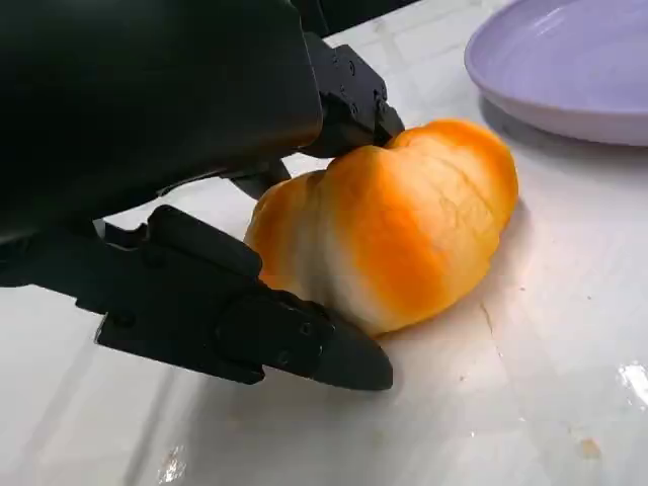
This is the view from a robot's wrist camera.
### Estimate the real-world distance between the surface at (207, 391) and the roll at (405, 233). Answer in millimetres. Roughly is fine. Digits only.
98

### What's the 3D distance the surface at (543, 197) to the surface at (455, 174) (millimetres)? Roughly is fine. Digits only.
60

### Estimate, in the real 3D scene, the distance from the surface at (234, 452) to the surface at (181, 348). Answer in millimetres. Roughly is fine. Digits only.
63

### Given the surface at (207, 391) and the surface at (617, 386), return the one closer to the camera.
surface at (617, 386)

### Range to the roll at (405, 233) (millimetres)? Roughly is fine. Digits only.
112

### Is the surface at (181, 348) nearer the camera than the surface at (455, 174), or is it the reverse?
surface at (181, 348)

